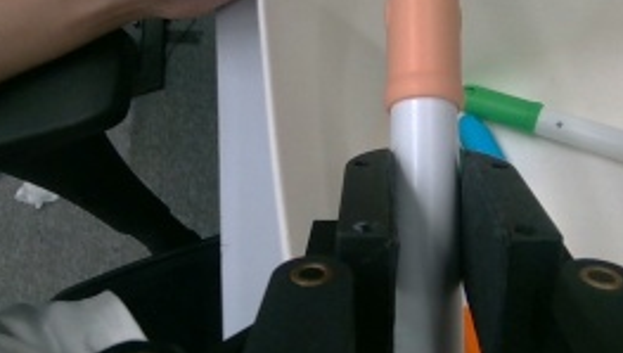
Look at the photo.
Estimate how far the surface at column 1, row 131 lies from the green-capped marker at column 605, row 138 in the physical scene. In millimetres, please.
about 367 millimetres
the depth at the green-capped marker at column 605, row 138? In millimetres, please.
about 235 millimetres
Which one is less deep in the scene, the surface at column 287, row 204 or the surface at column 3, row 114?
the surface at column 287, row 204
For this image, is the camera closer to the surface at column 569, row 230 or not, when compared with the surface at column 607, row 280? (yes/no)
no
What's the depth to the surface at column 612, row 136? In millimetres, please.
about 233 millimetres
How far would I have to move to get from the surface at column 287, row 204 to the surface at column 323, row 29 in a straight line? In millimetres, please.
about 92 millimetres
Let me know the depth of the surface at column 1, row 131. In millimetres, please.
about 361 millimetres
